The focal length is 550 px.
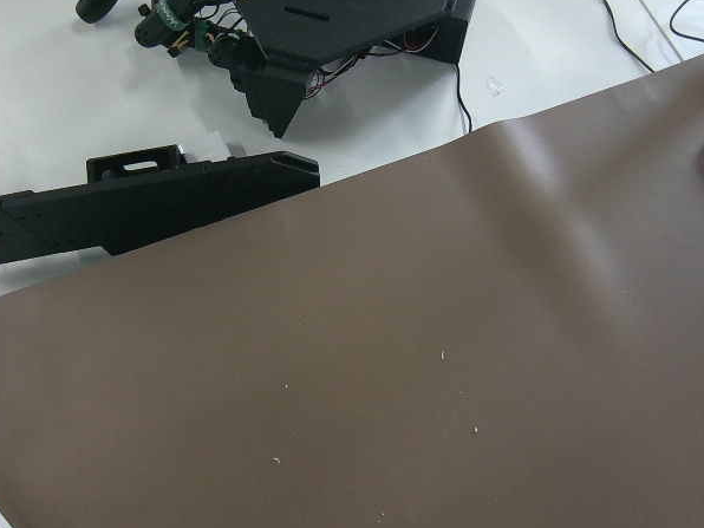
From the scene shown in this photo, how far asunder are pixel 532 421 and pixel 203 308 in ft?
1.048

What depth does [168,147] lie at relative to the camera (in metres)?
0.630

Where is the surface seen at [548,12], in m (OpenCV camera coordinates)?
(0.279, -0.357, 0.786)

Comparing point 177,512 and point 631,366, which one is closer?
point 177,512

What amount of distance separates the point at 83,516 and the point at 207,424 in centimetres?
12.4

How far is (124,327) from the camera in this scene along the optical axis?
1.670 feet

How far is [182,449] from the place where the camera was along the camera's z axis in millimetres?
476

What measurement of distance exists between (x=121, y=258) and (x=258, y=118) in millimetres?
269

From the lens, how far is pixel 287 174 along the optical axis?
54.3 centimetres

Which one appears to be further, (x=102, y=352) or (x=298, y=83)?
(x=298, y=83)

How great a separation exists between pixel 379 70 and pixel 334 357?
16.49 inches

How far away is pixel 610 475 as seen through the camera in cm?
48.3

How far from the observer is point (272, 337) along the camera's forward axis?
512 millimetres

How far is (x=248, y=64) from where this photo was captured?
0.616 m

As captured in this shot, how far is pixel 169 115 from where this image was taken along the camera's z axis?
2.302 feet

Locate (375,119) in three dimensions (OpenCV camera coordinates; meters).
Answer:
(0.030, -0.186, 0.714)

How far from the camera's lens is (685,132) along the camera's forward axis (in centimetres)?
60.2

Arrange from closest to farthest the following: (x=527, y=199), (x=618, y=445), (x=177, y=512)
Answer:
(x=177, y=512) → (x=618, y=445) → (x=527, y=199)

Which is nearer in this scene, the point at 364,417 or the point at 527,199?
the point at 364,417

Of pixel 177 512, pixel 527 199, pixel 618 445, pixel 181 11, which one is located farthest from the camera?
pixel 181 11

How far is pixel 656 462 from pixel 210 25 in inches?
27.37

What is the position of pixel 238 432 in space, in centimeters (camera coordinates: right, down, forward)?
(-10.1, 14.9, 48.3)

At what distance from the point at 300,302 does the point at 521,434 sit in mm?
234
